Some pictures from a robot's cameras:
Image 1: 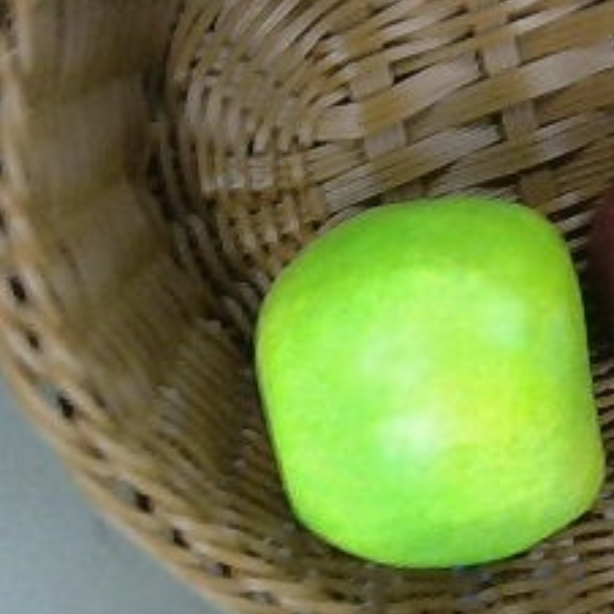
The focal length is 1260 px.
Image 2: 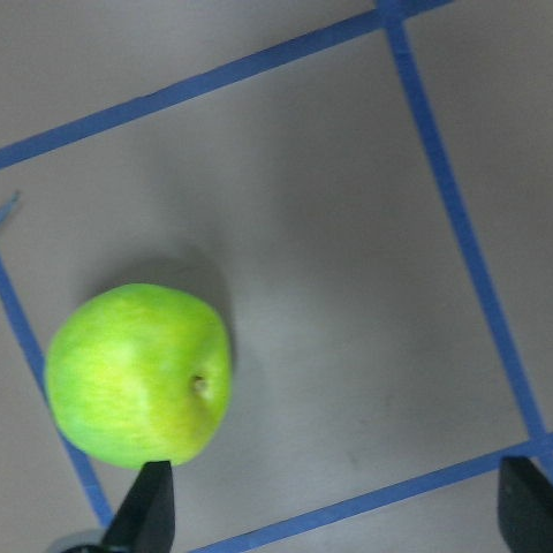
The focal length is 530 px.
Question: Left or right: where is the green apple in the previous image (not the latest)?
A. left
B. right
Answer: B

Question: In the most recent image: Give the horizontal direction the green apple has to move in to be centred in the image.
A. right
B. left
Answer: A

